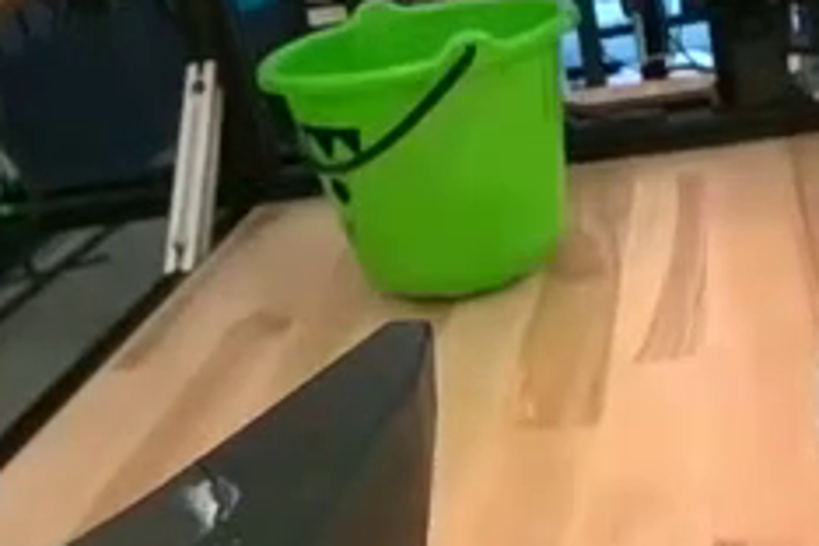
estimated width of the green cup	13.2 centimetres
